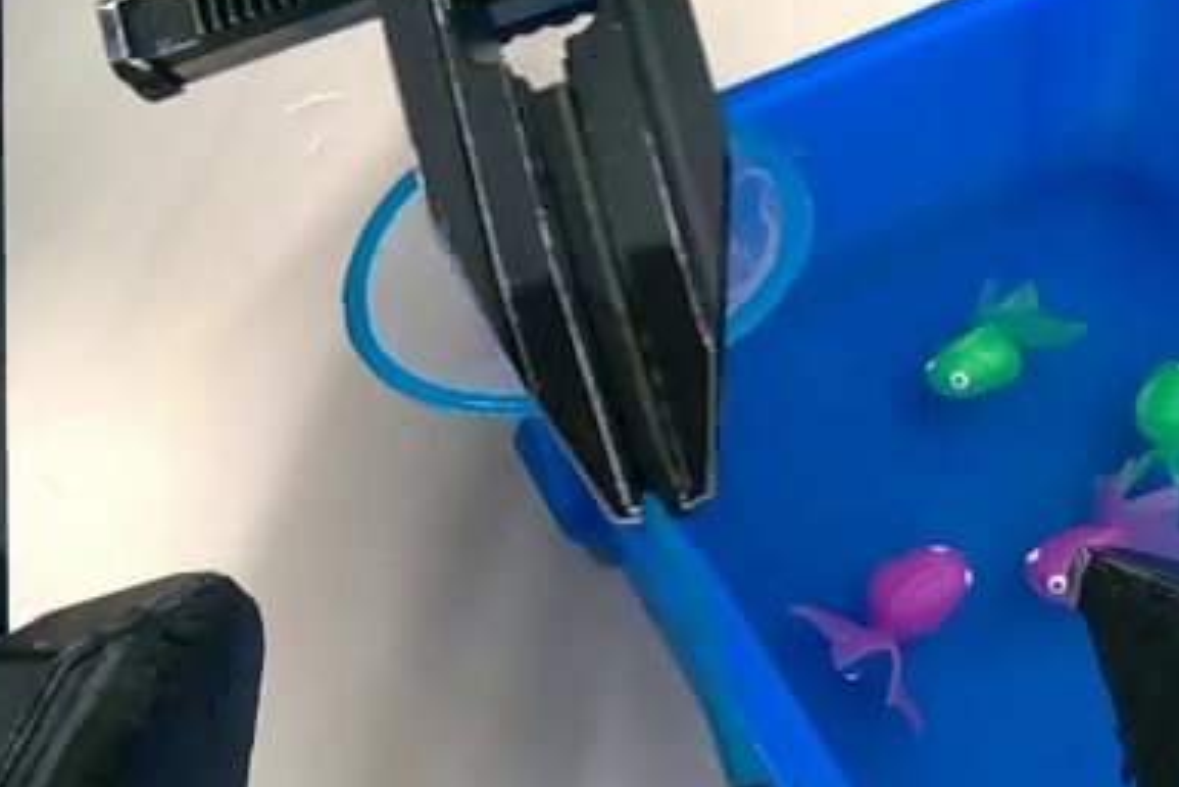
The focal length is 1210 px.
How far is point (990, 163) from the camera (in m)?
0.31
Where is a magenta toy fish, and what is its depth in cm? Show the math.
Location: (920, 589)
Edges: (850, 674), (948, 545)
Span in the image = √((948 - 850)² + (674 - 545)²) = 162 px
True span ≈ 3.4 cm
Depth = focal length · true span / span in the image = 1210 · 3.4 / 162 = 25.4 cm
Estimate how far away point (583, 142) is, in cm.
14.0
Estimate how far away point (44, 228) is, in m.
0.42
